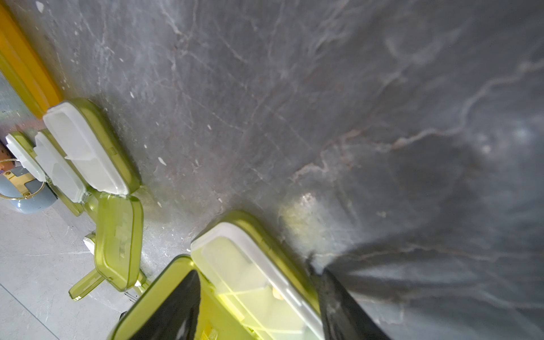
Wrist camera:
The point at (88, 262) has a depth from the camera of 663 millimeters.
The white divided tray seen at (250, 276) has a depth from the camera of 102 millimeters.
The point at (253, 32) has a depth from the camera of 60 millimeters.
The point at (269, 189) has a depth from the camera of 88 millimeters.
